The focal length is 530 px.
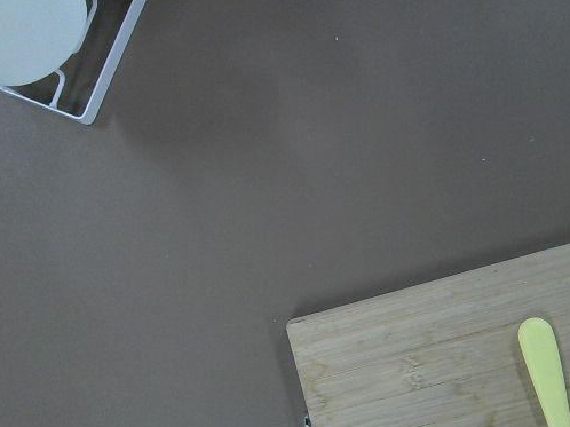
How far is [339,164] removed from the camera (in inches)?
14.62

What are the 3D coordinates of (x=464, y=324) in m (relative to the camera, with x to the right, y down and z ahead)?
(0.114, 0.071, 0.332)

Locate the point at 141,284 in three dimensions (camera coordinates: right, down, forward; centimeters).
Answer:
(-10.0, 5.0, 37.5)

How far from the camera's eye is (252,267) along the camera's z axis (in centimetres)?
36.8

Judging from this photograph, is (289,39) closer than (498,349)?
No

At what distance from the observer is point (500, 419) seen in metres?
0.322

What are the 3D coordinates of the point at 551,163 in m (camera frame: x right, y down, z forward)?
(0.181, -0.034, 0.357)

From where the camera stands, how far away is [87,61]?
1.308 feet

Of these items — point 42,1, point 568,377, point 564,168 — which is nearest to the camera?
point 42,1

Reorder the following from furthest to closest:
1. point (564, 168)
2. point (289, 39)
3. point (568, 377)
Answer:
point (289, 39) > point (564, 168) > point (568, 377)

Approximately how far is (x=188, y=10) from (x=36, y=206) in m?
0.179

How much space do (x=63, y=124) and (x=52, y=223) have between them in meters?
0.073

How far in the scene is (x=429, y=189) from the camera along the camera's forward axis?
36.3 centimetres

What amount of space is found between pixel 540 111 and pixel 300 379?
0.800ft

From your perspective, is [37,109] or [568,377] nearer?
[568,377]

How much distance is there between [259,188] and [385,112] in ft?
0.337

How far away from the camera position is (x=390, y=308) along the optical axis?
33.9 cm

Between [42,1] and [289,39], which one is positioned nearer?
[42,1]

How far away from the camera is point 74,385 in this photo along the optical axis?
1.216 feet

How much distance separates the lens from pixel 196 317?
368 millimetres

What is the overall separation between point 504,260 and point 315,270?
0.127 meters

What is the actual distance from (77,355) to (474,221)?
0.289m

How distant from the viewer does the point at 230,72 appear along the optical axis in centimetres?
38.8
